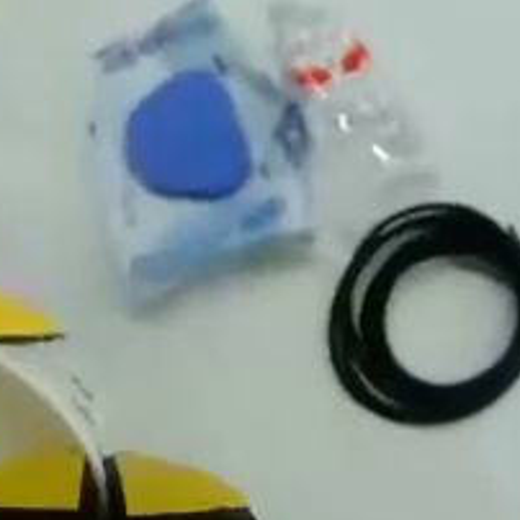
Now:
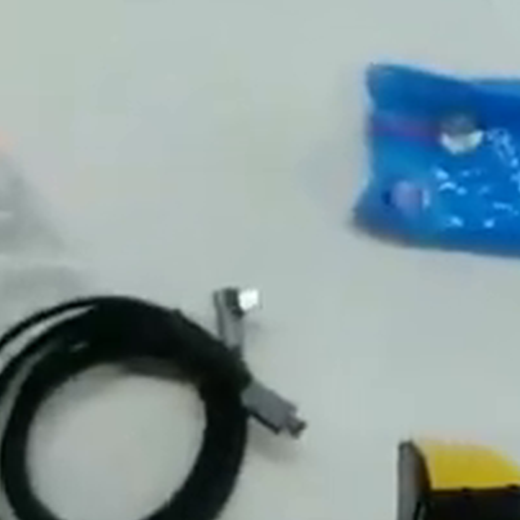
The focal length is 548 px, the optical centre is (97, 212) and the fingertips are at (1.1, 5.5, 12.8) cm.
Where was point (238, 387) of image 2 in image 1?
out of view
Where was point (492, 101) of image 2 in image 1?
out of view
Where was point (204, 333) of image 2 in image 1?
out of view
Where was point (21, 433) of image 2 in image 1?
[381, 303]
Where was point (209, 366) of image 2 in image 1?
out of view
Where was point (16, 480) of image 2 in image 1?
[375, 339]
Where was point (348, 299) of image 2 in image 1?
out of view
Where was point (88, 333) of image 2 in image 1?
[436, 231]
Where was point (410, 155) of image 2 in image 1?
out of view
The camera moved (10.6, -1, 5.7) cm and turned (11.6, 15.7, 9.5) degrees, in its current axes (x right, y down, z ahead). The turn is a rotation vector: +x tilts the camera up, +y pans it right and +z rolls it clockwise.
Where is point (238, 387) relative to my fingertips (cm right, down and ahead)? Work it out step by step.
In image 1: out of view, so can't triangulate
Depth by eye: about 16.9 cm
Right of the camera: about 4.6 cm
Down from the camera: about 5.8 cm
From the fingertips = (right, down, depth) - fingertips = (4.6, 5.8, 16.9) - (1.1, 5.5, 12.8) = (3.5, 0.3, 4.1) cm
Between the fingers? no
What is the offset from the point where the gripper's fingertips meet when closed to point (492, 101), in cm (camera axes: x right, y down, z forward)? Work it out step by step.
In image 1: out of view, so can't triangulate
Depth by eye: about 18.3 cm
Right of the camera: about 16.6 cm
Down from the camera: about -4.6 cm
From the fingertips = (right, down, depth) - fingertips = (16.6, -4.6, 18.3) - (1.1, 5.5, 12.8) = (15.5, -10.1, 5.5) cm
Between the fingers? no
